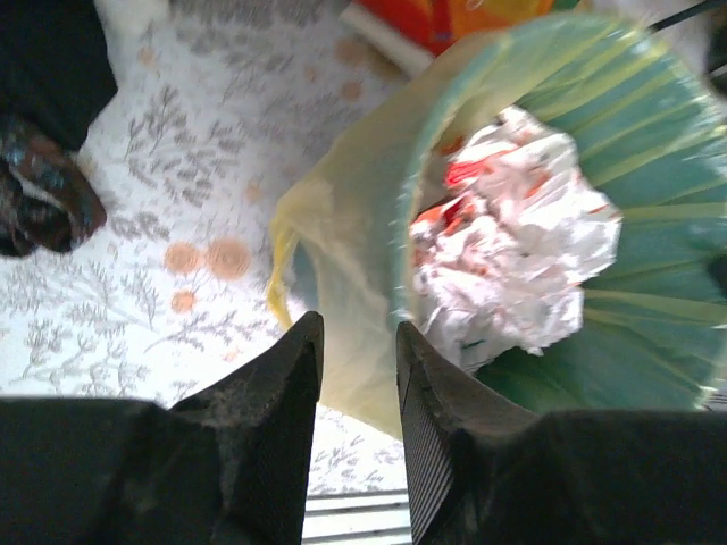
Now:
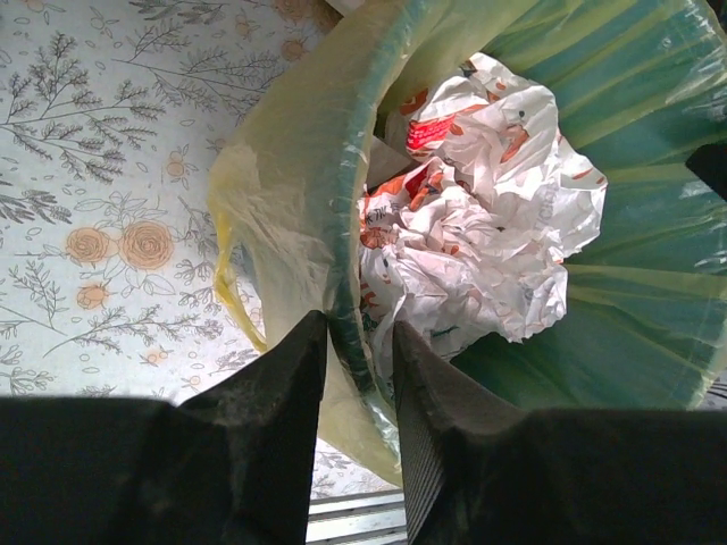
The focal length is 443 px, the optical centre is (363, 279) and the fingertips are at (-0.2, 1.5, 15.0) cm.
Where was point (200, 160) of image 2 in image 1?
[272, 187]
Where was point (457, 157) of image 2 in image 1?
[488, 192]
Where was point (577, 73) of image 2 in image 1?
[594, 123]
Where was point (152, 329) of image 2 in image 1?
[230, 331]
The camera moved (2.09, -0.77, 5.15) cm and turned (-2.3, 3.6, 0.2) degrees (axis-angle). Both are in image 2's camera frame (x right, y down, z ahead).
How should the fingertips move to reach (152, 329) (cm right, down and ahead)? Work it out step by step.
Match in image 1: (230, 331)
Lens distortion: small
Corrected for the turn = (230, 331) rotated by (2.3, -3.6, -0.2) degrees = (200, 314)
Disparity in x = 200 − 152 = 48 px
Pixels from centre = 200 − 363 = -163 px
Depth = (focal length × move right − pixels from centre × move ahead) / disparity = (443 × 2.09 − (-163) × 5.15) / 48 = (925.87 − (-839.45)) / 48 = 1765.32 / 48 = 36.8 cm
Right of the camera = (x − centre x) × depth / focal length = (152 − 363) × 36.8 / 443 = -17.5 cm
Down from the camera = (y − centre y) × depth / focal length = (329 − 279) × 36.8 / 443 = 4.2 cm
From the fingertips = (right, down, depth) − fingertips = (-17.5, 4.2, 36.8) − (-0.2, 1.5, 15.0) = (-17.3, 2.7, 21.8) cm
If I closed now, would that point be between the fingertips? no
